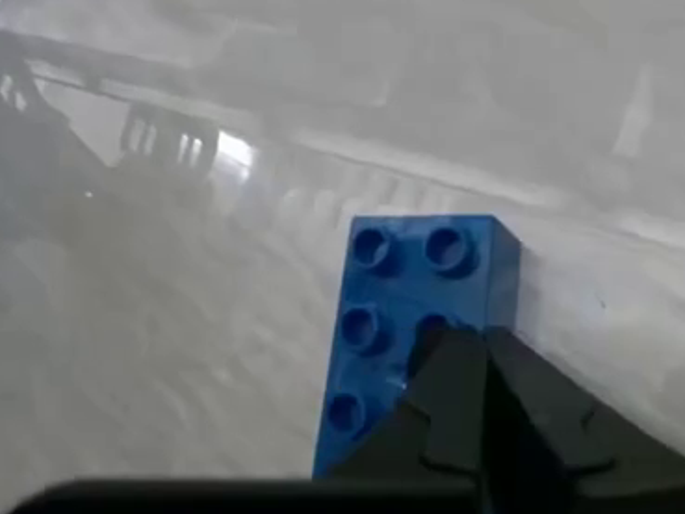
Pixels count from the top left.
Q: Which is nearer to us in this shot, the long blue brick at (x=394, y=333) or pixel (x=390, y=75)?
(A) pixel (x=390, y=75)
(B) the long blue brick at (x=394, y=333)
A: B
Q: Can you tell how far pixel (x=550, y=424) is from the camera?
(A) 2.6 inches
(B) 1.4 inches
A: A
Q: Need depth of pixel (x=162, y=117) from the camera.
(A) 1.7 inches
(B) 7.9 inches
(C) 3.7 inches
(D) 0.8 inches
A: B
Q: Please estimate how far pixel (x=550, y=424) lies from the long blue brick at (x=394, y=333).
(A) 1.8 inches
(B) 1.3 inches
A: A
